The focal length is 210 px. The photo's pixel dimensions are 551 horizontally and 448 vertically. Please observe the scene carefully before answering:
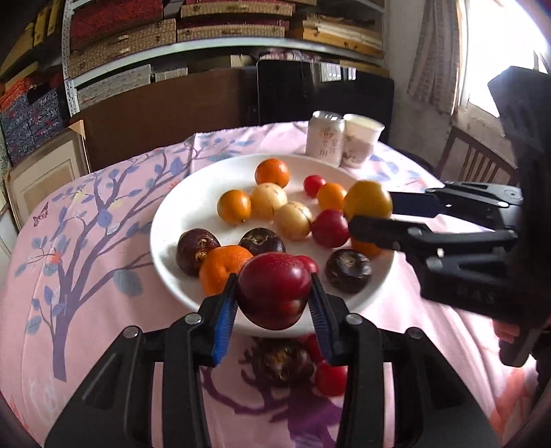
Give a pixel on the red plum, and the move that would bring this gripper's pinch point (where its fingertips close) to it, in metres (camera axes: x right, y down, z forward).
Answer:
(272, 287), offset (0.000, -0.008, -0.038)

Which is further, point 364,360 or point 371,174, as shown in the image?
point 371,174

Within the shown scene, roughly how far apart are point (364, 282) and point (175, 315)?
16.4cm

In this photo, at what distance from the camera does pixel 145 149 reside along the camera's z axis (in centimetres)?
82.6

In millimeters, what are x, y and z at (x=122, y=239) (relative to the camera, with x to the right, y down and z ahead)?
(-189, 16, 217)

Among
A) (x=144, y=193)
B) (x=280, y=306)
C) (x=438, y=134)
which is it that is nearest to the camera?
(x=280, y=306)

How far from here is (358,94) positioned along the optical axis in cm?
100.1

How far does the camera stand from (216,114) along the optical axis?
2.908ft

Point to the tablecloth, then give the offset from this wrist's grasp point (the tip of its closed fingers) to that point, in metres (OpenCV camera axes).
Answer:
(103,310), offset (-0.167, 0.048, 0.017)

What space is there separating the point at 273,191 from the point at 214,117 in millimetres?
866

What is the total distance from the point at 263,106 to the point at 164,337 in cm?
102.4

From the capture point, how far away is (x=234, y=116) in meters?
0.93

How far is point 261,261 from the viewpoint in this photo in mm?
100

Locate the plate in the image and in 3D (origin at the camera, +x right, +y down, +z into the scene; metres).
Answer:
(162, 221), at (-0.116, -0.006, 0.202)

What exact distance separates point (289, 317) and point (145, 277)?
0.527 feet

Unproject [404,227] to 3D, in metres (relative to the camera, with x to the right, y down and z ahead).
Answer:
(0.071, 0.000, 0.099)

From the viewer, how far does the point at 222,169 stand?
0.929ft

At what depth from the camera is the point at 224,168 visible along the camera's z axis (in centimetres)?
28.4

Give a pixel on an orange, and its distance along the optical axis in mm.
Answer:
(220, 267), 144 mm

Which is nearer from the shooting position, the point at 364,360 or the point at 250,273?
the point at 364,360

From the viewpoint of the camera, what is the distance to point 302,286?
0.10m

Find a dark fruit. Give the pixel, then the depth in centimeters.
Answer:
(280,358), 12.3 centimeters
